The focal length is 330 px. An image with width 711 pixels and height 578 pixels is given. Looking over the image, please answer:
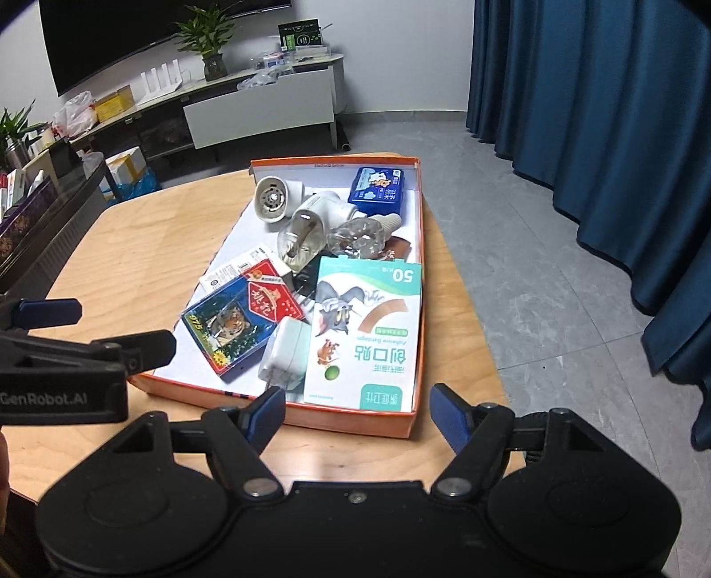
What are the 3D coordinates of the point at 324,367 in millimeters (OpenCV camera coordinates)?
(-22, 35, 211)

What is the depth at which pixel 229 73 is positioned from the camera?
122.3 cm

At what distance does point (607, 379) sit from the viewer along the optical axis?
622mm

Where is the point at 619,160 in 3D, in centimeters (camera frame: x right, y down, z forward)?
(75.2, -44.1, 65.5)

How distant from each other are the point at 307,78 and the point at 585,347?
4.265ft

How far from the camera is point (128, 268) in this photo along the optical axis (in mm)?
363

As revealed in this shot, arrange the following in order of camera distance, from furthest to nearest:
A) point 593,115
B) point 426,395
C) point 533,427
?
point 593,115, point 426,395, point 533,427

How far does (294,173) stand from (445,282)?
25.8 centimetres

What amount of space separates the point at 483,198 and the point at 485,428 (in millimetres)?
1217

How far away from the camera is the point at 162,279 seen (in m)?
0.342

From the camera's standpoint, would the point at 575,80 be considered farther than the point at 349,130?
No

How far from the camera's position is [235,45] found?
116.5 centimetres

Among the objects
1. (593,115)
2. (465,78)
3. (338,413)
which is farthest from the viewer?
(465,78)

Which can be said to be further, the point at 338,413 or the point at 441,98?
the point at 441,98

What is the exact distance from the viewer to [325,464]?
20.6 cm

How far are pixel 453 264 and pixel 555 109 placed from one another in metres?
1.132

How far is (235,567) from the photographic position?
35mm

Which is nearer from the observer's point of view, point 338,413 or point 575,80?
point 338,413

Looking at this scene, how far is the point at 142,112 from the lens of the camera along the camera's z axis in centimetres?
105.7

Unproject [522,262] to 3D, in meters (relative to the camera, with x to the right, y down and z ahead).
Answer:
(0.485, -0.149, 0.890)

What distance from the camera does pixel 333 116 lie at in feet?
3.906

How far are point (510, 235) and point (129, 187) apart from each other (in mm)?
1492

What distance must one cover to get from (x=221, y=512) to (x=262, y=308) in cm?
22.5
